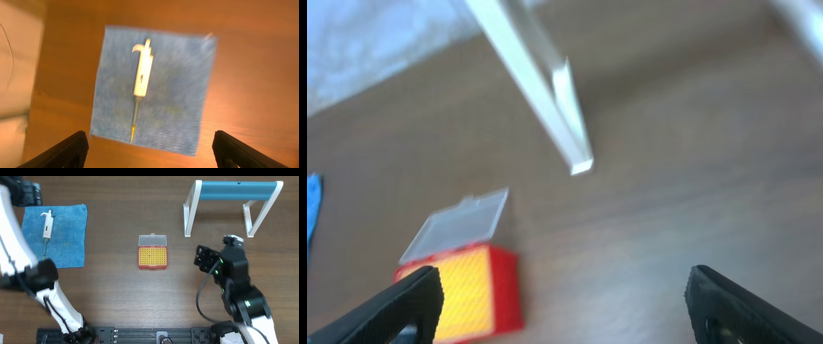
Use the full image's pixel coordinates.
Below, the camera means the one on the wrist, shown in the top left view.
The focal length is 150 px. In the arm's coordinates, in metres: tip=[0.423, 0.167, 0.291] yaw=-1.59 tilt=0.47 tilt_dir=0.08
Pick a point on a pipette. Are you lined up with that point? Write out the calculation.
Pipette: at (143, 74)
Where the gripper would land: (159, 99)
Offset right in the picture ≈ -0.040 m
Offset up in the picture ≈ 0.061 m
Picture right, in the arm's axes = (cos(yaw), sin(yaw)) = (cos(-1.59), sin(-1.59)) = (-0.019, -1.000)
Picture up, in the arm's axes = (-sin(yaw), cos(yaw)) = (1.000, -0.019)
Move = offset right × picture right + offset up × picture up = -0.040 × (-0.019, -1.000) + 0.061 × (1.000, -0.019) = (0.062, 0.039) m
Goal = tip + move = (0.423, 0.167) + (0.062, 0.039) = (0.485, 0.206) m
Distance to move = √(0.062² + 0.039²) = 0.073 m
Lined up (within 0.02 m)? 0.073 ≥ 0.02, so no
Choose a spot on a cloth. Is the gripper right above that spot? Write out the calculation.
Cloth: at (182, 93)
Where the gripper would land: (159, 99)
Offset right in the picture ≈ 0.055 m
Offset up in the picture ≈ 0.015 m
Picture right, in the arm's axes = (cos(yaw), sin(yaw)) = (cos(-1.59), sin(-1.59)) = (-0.019, -1.000)
Picture up, in the arm's axes = (-sin(yaw), cos(yaw)) = (1.000, -0.019)
Move = offset right × picture right + offset up × picture up = 0.055 × (-0.019, -1.000) + 0.015 × (1.000, -0.019) = (0.014, -0.055) m
Goal = tip + move = (0.423, 0.167) + (0.014, -0.055) = (0.437, 0.112) m
Distance to move = √(0.014² + (-0.055)²) = 0.057 m
Lined up (within 0.02 m)? 0.057 ≥ 0.02, so no
